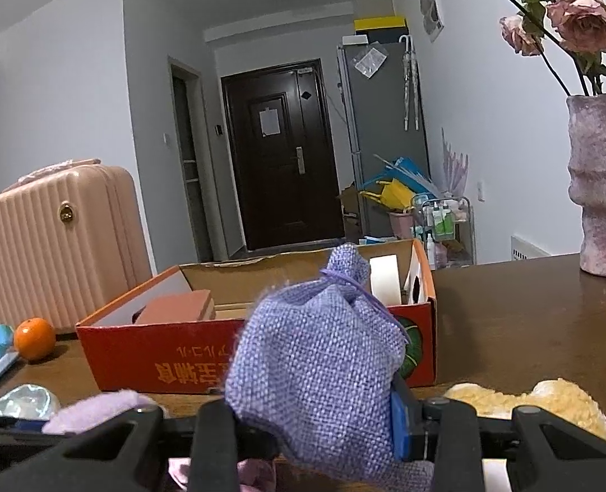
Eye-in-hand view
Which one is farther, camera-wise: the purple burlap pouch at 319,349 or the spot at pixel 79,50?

The spot at pixel 79,50

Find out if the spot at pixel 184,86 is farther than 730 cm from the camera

No

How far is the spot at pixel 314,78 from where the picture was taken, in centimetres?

Roughly 461.6 cm

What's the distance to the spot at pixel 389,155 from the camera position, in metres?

Roughly 2.986 m

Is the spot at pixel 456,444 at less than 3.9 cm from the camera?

No

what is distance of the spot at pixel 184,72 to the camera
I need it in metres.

Roughly 3.721 m

